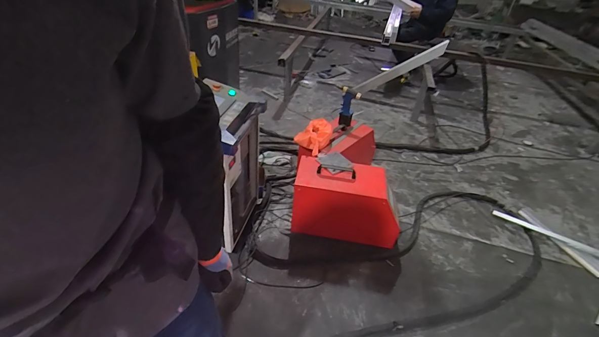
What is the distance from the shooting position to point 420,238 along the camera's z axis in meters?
1.68

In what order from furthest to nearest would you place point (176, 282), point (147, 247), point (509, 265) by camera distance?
point (509, 265), point (176, 282), point (147, 247)

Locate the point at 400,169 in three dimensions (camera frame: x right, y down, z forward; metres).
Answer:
(0.690, 0.009, 2.110)

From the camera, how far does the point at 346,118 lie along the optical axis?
5.965ft

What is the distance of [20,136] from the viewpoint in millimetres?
174

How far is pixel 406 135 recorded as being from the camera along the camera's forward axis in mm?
2525

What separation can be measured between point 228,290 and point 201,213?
1038mm

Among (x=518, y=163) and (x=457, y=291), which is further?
(x=518, y=163)

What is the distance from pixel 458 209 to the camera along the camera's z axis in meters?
1.88

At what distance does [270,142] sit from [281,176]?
15.22 inches

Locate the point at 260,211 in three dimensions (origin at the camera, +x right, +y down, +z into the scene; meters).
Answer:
(-0.211, 0.233, 1.681)

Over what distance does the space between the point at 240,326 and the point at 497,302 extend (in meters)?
1.16

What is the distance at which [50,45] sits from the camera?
0.16 meters

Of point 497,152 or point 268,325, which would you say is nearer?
point 268,325

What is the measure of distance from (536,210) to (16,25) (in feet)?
7.99

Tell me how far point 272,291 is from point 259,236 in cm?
29.9

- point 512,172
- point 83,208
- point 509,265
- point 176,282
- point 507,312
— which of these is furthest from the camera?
point 512,172

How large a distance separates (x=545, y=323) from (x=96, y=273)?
5.748 ft

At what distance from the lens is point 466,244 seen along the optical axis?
1.68 metres

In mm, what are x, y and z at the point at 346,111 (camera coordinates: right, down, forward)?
(276, -334, 1798)

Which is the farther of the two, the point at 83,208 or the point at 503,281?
the point at 503,281

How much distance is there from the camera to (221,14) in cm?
200.1

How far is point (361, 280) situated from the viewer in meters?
1.44
